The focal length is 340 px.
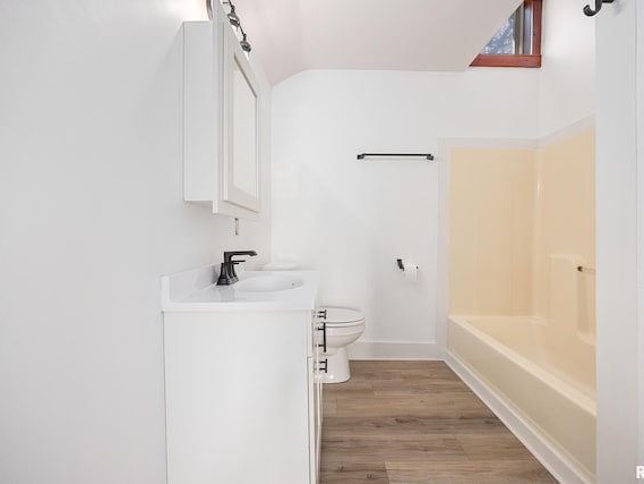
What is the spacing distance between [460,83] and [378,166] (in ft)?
3.00

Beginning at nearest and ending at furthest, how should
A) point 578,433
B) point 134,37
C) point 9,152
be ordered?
point 9,152 → point 134,37 → point 578,433

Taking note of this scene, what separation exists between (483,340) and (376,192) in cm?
130

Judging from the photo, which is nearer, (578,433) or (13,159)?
(13,159)

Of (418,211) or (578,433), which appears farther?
(418,211)

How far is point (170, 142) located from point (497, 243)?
2.50 m

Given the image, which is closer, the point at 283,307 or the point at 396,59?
the point at 283,307

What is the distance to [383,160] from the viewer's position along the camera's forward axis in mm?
2657

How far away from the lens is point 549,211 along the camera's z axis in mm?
2532

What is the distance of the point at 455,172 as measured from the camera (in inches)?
106

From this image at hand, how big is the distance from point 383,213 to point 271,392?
187 centimetres

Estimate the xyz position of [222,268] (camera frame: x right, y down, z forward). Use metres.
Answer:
(-0.42, 0.11, 1.45)

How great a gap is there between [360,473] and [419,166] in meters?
2.09

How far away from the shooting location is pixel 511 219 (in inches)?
106

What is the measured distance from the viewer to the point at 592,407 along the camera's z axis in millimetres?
1245

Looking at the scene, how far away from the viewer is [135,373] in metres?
0.94

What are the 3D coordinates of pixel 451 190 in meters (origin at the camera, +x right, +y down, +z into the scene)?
(1.03, -0.41, 2.69)

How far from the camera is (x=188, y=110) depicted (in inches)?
47.0

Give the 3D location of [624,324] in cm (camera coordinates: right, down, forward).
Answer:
(87, 24, 95)

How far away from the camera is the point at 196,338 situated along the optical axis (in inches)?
42.6

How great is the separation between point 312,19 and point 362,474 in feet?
7.86

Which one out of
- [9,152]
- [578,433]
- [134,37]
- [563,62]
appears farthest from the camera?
[563,62]

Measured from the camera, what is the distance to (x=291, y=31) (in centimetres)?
212
